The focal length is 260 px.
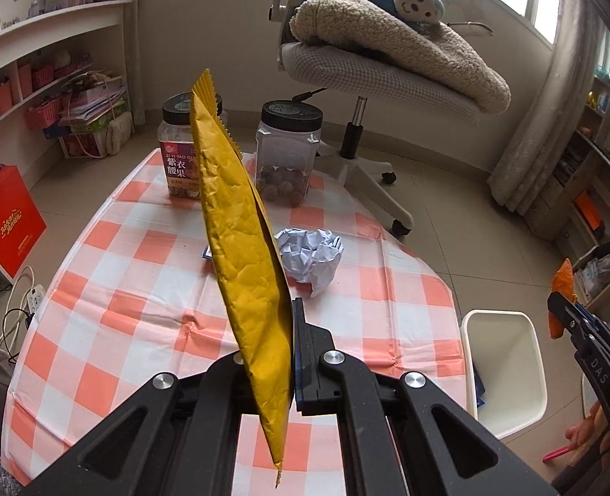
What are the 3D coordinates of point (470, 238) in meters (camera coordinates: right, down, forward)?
(0.696, -0.035, 0.919)

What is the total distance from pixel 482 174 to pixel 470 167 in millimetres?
116

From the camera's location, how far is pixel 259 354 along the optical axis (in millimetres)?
63

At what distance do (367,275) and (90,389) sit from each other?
0.40 m

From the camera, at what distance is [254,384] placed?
58mm

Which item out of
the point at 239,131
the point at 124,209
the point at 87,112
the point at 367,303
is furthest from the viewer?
the point at 239,131

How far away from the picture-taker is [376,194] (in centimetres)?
78.9

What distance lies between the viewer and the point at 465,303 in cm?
70.1

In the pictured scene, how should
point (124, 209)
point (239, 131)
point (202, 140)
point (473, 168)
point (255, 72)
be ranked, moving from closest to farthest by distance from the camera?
point (202, 140) → point (124, 209) → point (255, 72) → point (239, 131) → point (473, 168)

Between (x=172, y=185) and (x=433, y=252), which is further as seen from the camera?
(x=433, y=252)

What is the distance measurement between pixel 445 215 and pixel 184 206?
998 millimetres

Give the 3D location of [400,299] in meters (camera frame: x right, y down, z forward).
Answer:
(0.138, 0.074, 0.350)

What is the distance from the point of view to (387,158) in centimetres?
121.1

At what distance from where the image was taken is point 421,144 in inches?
47.88

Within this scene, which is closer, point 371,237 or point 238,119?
point 371,237

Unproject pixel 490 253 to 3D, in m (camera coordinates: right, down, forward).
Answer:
(0.793, 0.025, 0.892)

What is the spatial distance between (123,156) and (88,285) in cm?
94.7

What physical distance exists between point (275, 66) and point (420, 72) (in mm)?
825

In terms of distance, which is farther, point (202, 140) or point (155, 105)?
point (155, 105)

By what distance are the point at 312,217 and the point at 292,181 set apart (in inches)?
2.71

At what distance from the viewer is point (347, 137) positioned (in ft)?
2.42

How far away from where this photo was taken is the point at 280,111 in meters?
0.34

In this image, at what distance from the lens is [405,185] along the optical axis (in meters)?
1.07
